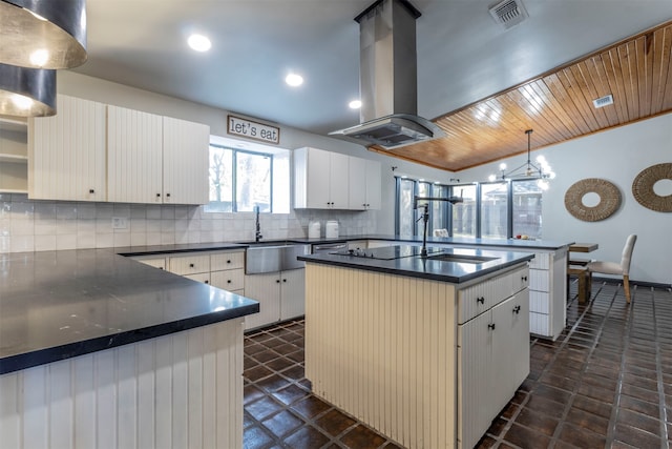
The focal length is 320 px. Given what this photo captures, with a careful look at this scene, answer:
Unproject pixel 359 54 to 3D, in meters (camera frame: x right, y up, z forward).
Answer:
(0.19, 1.40, 2.61)

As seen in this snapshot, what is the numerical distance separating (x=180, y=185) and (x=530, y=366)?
11.6 ft

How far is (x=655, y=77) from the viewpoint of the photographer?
408 cm

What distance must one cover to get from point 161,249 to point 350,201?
278 cm

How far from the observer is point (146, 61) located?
8.54 feet

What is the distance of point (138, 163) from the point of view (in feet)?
9.30

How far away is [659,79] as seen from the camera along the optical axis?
163 inches

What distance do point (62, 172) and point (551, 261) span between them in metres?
4.31

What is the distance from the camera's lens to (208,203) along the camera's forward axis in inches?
130

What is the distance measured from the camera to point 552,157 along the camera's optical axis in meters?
6.59

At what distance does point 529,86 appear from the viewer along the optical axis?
3.91 metres

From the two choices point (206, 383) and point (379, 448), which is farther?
point (379, 448)

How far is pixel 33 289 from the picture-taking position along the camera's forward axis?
113cm

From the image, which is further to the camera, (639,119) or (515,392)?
(639,119)

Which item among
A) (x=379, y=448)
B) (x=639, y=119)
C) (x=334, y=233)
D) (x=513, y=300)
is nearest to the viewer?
(x=379, y=448)

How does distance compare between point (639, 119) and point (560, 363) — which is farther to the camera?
point (639, 119)

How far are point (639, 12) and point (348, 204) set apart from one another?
138 inches

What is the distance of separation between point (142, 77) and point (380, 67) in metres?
2.16

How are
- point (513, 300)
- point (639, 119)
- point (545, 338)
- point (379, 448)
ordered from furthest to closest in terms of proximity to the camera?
point (639, 119)
point (545, 338)
point (513, 300)
point (379, 448)

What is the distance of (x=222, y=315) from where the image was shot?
0.90 meters

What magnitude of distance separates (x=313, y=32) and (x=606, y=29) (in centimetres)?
254

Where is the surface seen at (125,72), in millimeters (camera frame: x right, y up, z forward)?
(-1834, 1326, 2756)

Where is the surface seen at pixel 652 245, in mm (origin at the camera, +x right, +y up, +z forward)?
(5515, -366, 5512)
